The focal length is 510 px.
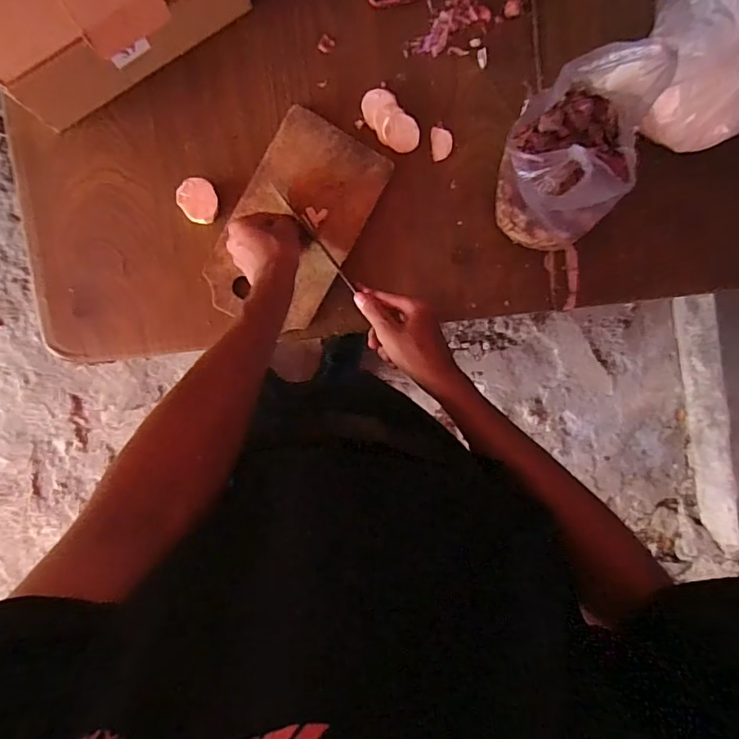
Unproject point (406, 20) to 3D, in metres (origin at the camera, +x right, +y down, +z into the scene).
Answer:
(0.044, -0.415, 0.598)

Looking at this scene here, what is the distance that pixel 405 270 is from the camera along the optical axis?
2.077 ft

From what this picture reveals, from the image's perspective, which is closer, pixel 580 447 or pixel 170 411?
pixel 170 411

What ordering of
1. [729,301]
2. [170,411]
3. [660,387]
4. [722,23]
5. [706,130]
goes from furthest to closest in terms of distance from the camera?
[660,387] → [729,301] → [706,130] → [722,23] → [170,411]

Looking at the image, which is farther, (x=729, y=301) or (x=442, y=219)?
(x=729, y=301)

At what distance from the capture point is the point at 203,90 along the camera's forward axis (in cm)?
57.5

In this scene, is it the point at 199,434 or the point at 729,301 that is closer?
the point at 199,434

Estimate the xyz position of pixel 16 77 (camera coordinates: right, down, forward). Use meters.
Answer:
(-0.318, -0.263, 0.454)

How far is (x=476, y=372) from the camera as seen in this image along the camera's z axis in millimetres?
1490

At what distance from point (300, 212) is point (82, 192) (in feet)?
0.798

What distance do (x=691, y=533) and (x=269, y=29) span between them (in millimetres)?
1712

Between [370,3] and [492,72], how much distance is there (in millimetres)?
165

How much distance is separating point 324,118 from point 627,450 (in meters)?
1.358

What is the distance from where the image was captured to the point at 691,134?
1.892 ft

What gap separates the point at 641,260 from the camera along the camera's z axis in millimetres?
660

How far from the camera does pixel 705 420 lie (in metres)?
1.468

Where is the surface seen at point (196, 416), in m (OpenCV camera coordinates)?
(-0.114, 0.031, 0.334)

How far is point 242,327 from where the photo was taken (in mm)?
407

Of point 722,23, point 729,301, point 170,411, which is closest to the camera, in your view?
point 170,411

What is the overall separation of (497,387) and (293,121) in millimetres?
1077

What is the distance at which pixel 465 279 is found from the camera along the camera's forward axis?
641 millimetres

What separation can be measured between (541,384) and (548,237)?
0.941m

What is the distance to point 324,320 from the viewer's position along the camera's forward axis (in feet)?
2.050
